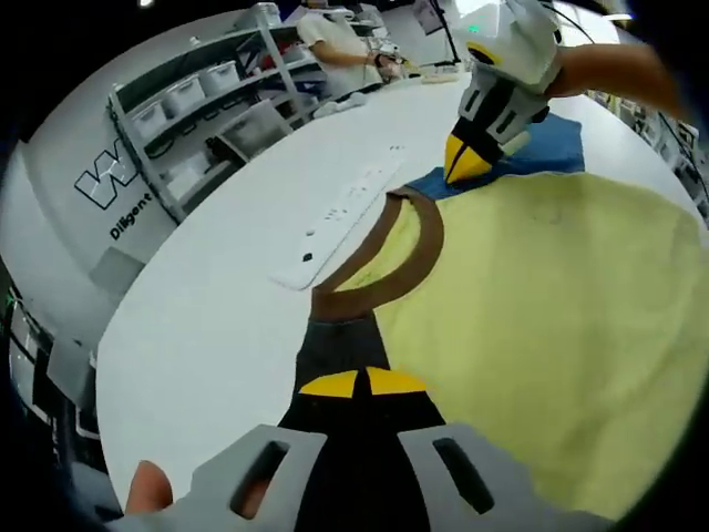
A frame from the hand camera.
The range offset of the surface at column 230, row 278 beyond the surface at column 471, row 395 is 5.5 inches.
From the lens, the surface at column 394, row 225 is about 7.6 inches away.
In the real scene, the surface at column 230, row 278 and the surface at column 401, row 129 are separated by 15.0 inches, point to point.
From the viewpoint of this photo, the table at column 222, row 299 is 8.3 inches away.
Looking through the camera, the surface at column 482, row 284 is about 5.1 inches away.
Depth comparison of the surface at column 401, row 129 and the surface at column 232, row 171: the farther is the surface at column 232, row 171.
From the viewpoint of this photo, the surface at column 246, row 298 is 7.8 inches away.
